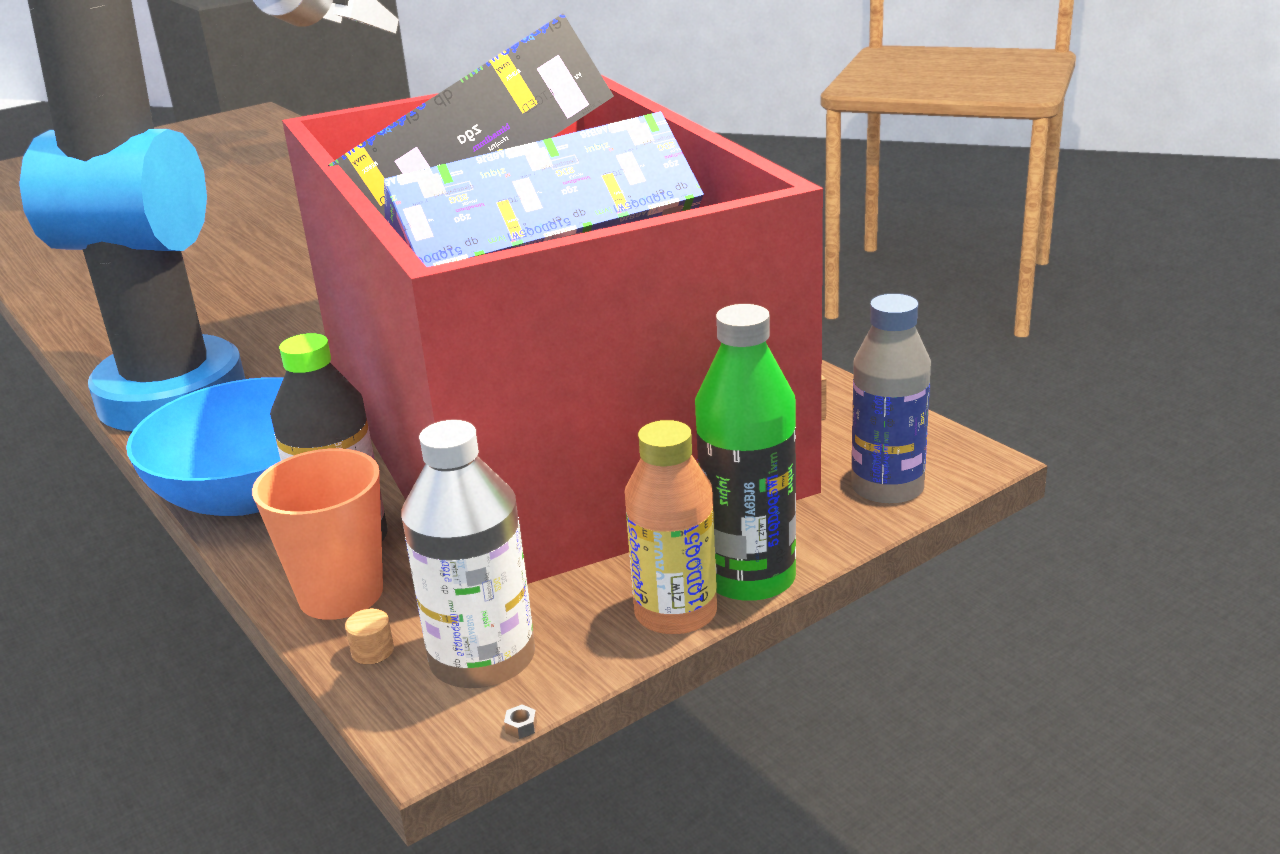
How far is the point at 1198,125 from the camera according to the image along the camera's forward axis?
3.352m

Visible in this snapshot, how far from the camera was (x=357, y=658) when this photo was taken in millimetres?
757

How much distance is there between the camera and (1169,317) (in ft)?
8.346

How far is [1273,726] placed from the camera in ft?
5.069

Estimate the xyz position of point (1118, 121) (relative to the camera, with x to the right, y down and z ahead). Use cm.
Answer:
(127.6, -81.5, 341.9)

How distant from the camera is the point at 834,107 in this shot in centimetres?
241.9

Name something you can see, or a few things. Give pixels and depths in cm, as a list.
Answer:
- bottle (749, 458): 74.0 cm
- cup (328, 538): 76.1 cm

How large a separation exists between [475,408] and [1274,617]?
1385mm

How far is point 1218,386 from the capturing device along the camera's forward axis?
2286mm

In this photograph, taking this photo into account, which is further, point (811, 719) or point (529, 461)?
point (811, 719)

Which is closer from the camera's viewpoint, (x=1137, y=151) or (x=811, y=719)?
(x=811, y=719)

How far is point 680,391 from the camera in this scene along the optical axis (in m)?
0.805

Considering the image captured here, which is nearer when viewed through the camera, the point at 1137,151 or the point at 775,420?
the point at 775,420

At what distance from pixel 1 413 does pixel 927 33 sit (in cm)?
248.5

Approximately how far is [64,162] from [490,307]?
431 millimetres

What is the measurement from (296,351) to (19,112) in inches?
174.80

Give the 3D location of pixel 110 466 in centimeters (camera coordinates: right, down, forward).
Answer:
(-94.5, 7.1, 228.8)

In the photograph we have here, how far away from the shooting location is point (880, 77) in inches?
98.85
